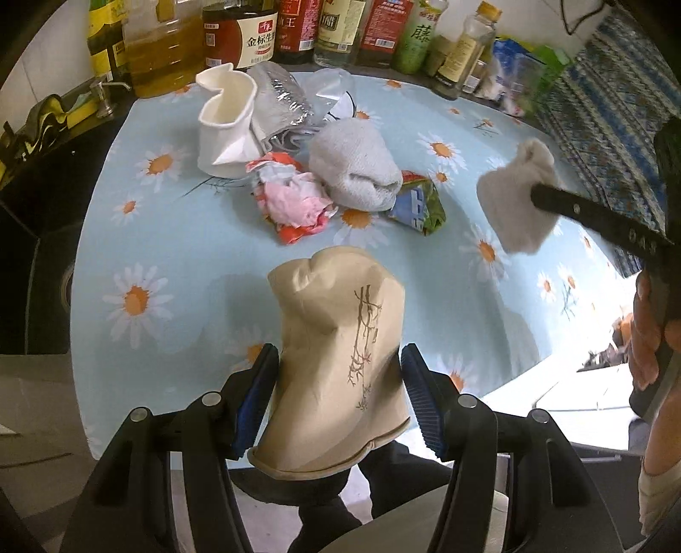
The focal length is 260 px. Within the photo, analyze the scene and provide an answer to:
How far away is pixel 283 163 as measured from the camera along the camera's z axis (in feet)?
0.520

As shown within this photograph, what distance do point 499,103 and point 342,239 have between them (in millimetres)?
504

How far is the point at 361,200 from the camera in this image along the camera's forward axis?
0.528ft

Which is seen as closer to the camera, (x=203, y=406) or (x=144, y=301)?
(x=203, y=406)

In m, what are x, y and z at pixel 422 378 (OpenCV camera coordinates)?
(0.030, 0.036, 0.091)

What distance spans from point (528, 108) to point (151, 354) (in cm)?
77.0

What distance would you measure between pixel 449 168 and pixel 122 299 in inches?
13.36

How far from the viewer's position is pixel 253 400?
0.079 metres

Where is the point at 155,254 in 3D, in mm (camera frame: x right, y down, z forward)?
(-143, -23, 164)

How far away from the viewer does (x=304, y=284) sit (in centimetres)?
9.3

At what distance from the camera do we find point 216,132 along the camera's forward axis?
124 millimetres

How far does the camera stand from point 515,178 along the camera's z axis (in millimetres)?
158

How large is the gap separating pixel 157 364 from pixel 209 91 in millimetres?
193

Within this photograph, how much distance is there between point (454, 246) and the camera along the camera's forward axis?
22.2cm

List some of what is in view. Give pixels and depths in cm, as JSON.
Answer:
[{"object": "daisy-print tabletop", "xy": [178, 238], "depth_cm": 17.2}]

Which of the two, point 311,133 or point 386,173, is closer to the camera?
point 386,173

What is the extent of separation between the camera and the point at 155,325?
0.488 ft
